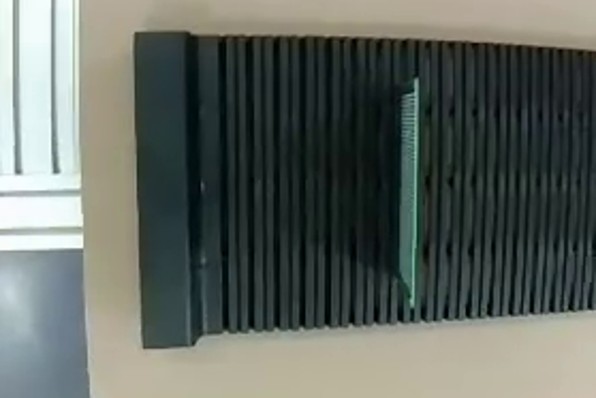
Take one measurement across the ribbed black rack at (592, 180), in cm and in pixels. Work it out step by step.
True size ≈ 17.5 cm
Opposite edges: (462, 43), (462, 317)
Size in pixels = 317 − 43 = 274 px
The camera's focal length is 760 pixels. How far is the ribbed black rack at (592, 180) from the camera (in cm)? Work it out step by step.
Depth = focal length × true size / size in pixels = 760 × 17.5 / 274 = 48.5 cm
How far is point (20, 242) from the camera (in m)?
0.588
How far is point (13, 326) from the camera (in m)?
1.361
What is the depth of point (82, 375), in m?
1.398
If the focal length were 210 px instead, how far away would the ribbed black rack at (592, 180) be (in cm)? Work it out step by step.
Depth = focal length × true size / size in pixels = 210 × 17.5 / 274 = 13.4 cm
